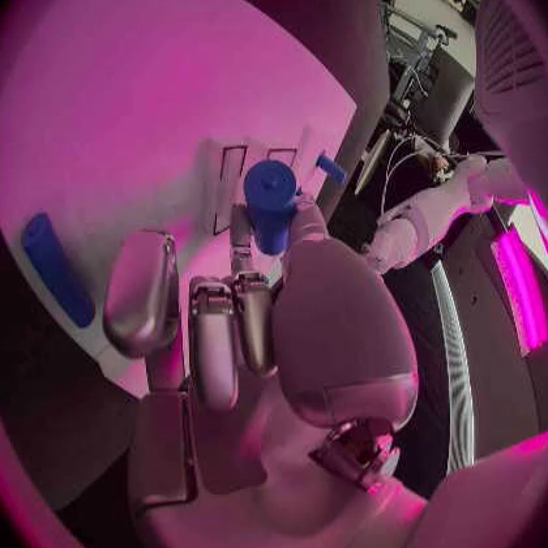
Answer this for the image: the spot at pixel (424, 363) closer to the camera than the spot at pixel (219, 184)?
Answer: Nope
Guess how far the spot at pixel (149, 136) is from the lens. Answer in mm.
Answer: 58
what depth is the spot at pixel (217, 88) at
Answer in mm.
Answer: 69
Which of the spot at pixel (209, 195) and the spot at pixel (150, 212) is the camera farther from?
Answer: spot at pixel (209, 195)
Please determine how far apart the spot at pixel (217, 88) and the spot at pixel (219, 184) are. Answer in mm.
Answer: 46
Need depth of the spot at pixel (248, 64) from the camera. Answer in mm.
Answer: 71
